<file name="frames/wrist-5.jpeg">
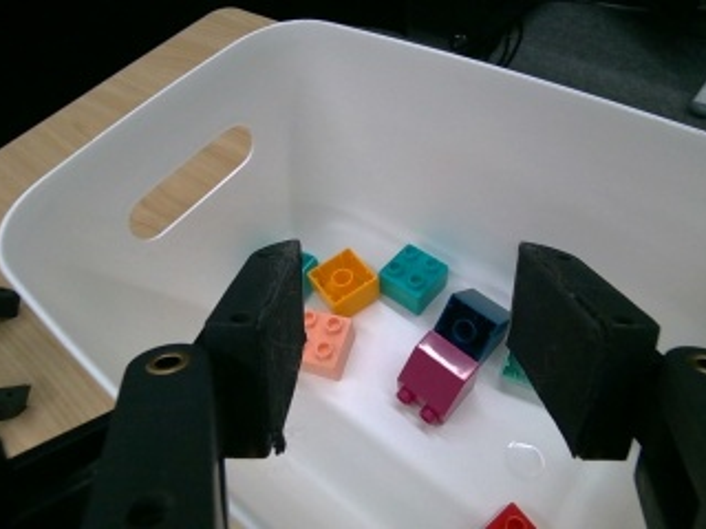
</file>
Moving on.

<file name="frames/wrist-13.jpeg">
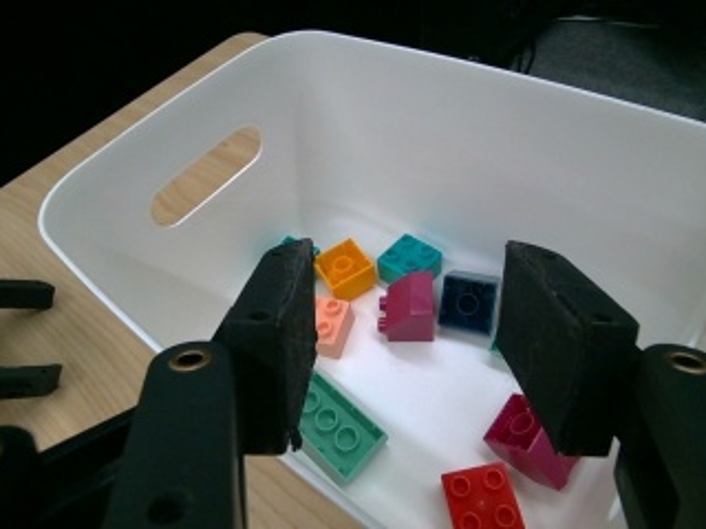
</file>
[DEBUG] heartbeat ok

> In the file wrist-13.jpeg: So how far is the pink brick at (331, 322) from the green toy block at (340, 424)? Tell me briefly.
I'd say 0.061 m.
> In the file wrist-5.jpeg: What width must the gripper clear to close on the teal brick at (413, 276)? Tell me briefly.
My estimate is 0.036 m.
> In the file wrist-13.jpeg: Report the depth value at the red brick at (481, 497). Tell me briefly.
0.221 m or so.
